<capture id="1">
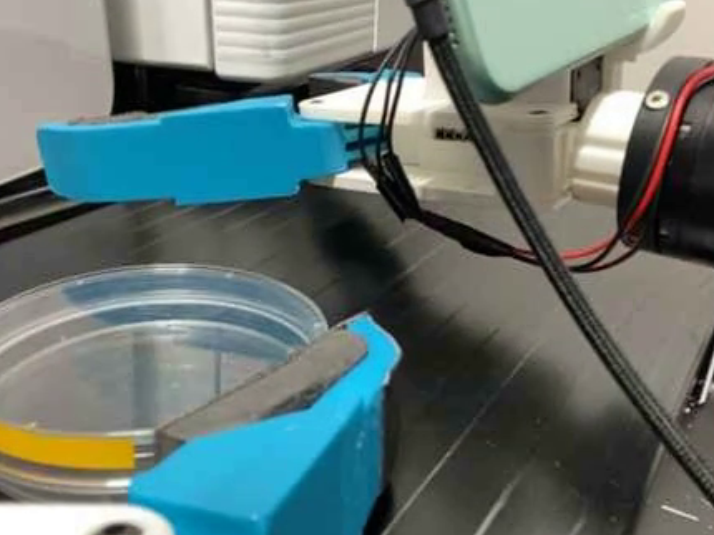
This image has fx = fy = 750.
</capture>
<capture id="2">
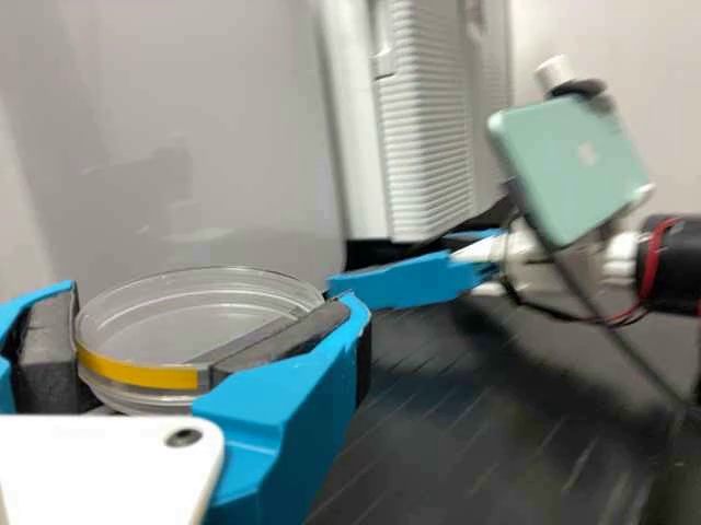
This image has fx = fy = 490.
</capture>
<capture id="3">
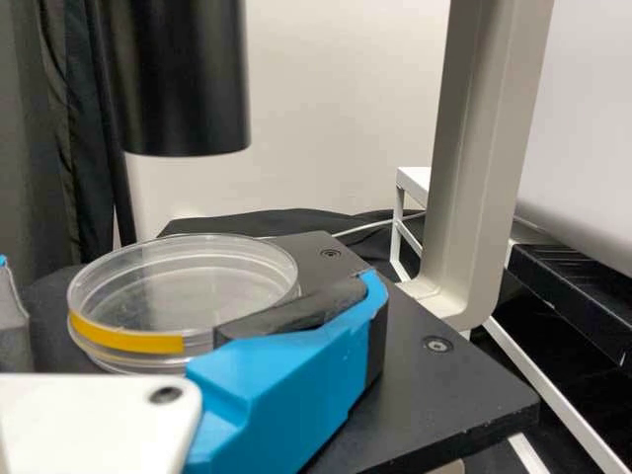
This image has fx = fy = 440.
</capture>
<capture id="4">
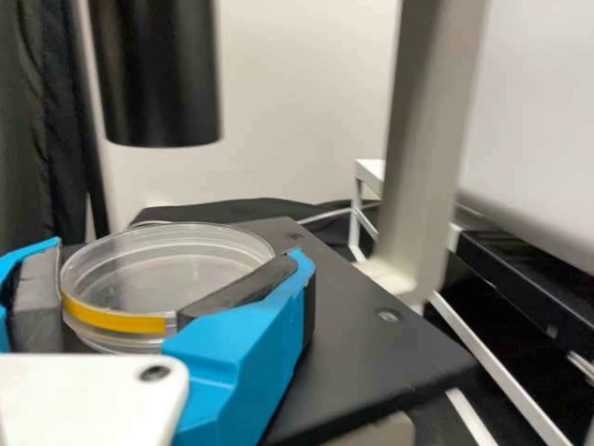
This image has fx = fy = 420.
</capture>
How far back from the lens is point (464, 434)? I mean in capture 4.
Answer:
Approximately 0.371 m.
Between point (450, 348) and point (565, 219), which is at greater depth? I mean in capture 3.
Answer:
Point (565, 219) is more distant.
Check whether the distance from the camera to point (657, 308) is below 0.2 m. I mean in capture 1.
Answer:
Nope.
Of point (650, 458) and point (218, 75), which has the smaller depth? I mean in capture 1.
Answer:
Should be point (650, 458).
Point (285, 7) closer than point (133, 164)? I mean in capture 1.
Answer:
Nope.
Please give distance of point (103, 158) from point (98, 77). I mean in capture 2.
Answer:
Around 0.047 m.
